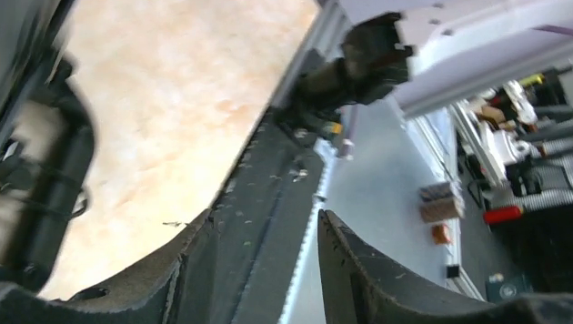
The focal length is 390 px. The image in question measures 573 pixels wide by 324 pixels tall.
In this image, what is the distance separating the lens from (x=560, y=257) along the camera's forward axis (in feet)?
14.096

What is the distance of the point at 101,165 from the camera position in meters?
0.286

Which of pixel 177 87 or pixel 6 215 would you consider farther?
pixel 177 87

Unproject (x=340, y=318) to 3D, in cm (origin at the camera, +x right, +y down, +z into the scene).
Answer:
(1.4, 4.1, 10.3)

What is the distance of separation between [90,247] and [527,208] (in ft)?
16.091

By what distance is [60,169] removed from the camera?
0.245 meters

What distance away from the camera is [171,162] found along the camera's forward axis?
0.340 metres

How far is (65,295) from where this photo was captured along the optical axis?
23.8cm

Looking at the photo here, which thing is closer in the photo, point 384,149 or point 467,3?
point 467,3

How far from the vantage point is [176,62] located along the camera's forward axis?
38.5 centimetres

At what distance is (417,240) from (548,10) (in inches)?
16.93

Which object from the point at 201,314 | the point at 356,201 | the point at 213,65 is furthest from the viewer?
the point at 356,201

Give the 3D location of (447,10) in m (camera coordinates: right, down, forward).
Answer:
(0.177, -0.166, 0.441)

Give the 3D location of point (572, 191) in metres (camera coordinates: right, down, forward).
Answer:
(2.846, 0.297, 4.017)

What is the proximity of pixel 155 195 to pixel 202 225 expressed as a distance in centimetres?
21.1

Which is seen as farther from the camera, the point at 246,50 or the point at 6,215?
the point at 246,50

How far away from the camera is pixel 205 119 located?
0.390m

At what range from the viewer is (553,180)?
4.130 m

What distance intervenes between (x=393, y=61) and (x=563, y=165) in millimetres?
4461

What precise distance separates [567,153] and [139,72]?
4664 mm

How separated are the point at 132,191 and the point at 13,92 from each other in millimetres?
146

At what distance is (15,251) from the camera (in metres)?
0.214

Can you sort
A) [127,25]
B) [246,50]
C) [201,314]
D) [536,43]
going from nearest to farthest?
[201,314] → [127,25] → [246,50] → [536,43]
